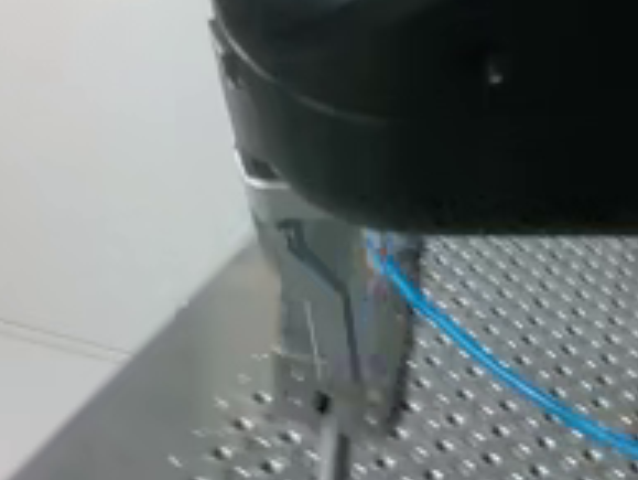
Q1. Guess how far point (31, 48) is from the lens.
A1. About 1435 mm.

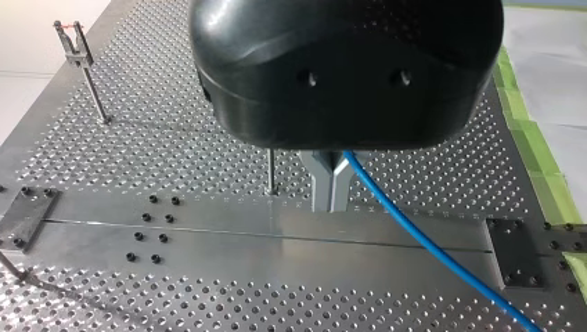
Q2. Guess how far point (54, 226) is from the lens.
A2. About 539 mm.

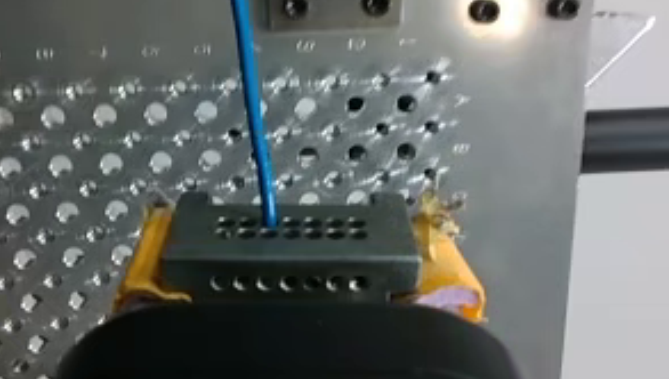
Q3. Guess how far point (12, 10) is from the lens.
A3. About 255 mm.

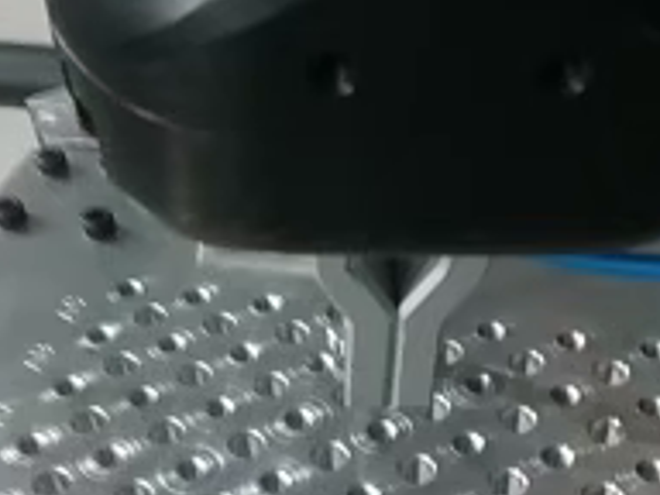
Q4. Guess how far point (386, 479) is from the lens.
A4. About 230 mm.

